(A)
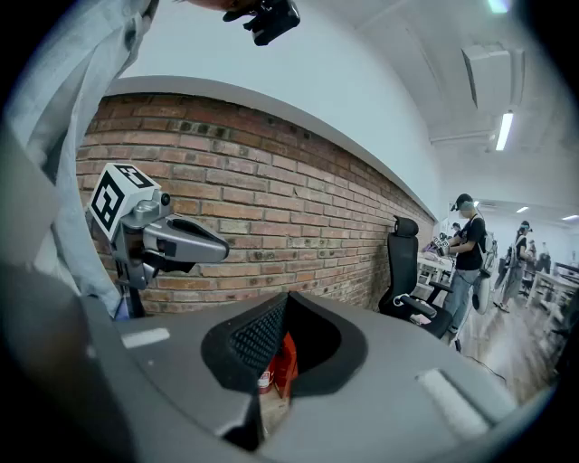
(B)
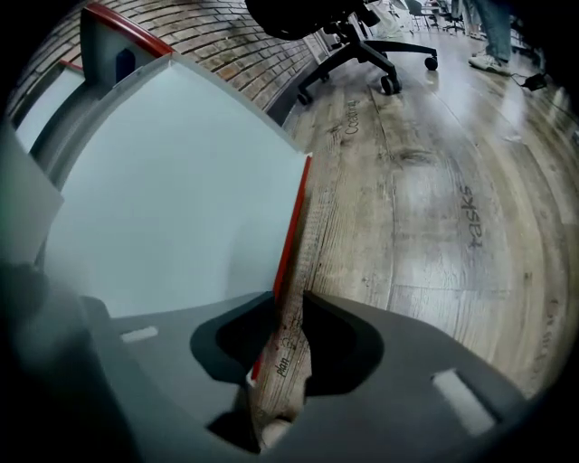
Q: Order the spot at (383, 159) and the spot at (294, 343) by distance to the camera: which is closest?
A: spot at (294, 343)
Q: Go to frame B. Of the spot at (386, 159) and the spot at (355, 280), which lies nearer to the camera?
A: spot at (355, 280)
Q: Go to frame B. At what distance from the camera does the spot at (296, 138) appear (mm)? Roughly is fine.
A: 422
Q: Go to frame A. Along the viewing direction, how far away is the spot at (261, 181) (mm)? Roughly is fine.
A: 527
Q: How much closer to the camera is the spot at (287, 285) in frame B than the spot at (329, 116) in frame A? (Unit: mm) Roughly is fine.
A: 237
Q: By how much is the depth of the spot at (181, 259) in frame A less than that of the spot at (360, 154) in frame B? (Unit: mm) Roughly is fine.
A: 118
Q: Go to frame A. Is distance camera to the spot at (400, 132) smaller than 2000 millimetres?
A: Yep
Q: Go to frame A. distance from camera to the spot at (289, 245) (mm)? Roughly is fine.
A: 628
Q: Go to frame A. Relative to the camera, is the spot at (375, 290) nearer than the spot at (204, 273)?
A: Nope
